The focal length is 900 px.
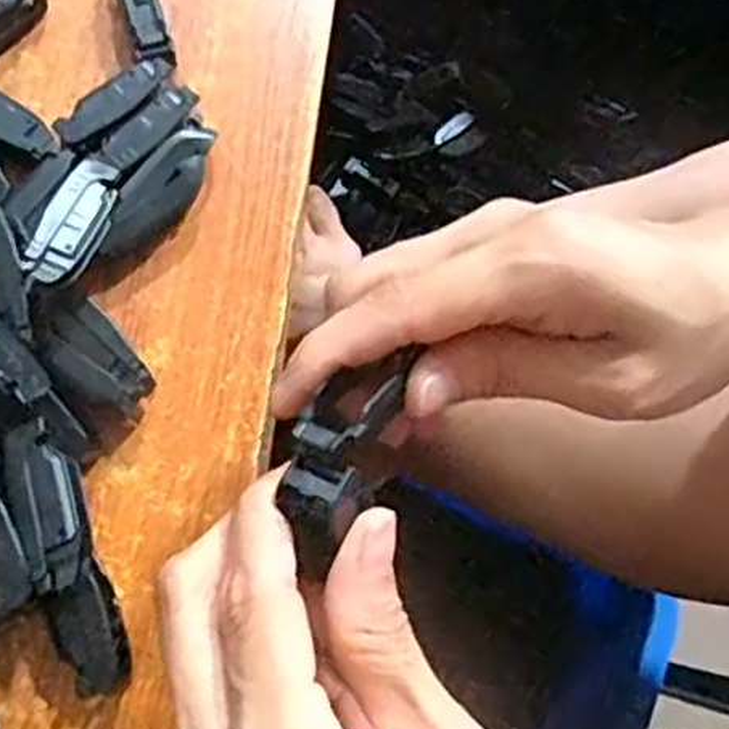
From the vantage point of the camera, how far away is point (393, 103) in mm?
780

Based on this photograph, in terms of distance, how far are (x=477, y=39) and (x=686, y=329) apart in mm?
627

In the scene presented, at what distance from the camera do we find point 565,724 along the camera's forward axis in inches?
22.47

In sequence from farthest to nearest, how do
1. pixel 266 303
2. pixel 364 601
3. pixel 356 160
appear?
pixel 356 160 → pixel 266 303 → pixel 364 601

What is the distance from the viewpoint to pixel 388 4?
75.9 cm

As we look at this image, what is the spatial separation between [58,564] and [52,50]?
7.79 inches

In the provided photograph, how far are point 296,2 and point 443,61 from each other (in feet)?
1.517

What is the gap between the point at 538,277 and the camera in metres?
0.212

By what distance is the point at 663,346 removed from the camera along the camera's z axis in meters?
0.223

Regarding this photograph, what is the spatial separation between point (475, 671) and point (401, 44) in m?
0.508

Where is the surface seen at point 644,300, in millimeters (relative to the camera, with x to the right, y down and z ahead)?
(65, -16, 217)

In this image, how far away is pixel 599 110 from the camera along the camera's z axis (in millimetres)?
816

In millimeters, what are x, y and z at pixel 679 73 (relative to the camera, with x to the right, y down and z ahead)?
(277, -259, 795)

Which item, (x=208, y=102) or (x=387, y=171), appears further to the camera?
(x=387, y=171)

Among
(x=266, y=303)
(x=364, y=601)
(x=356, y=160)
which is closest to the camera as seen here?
(x=364, y=601)

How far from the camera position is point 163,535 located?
295 mm

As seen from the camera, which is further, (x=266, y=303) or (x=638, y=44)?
(x=638, y=44)

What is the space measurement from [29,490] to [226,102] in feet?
0.534

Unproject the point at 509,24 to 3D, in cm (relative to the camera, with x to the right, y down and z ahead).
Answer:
(12.9, -30.3, 78.1)

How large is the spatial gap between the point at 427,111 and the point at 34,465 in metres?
0.607

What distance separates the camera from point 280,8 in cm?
35.0

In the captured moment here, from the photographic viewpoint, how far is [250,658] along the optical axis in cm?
19.1

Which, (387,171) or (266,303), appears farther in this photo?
(387,171)
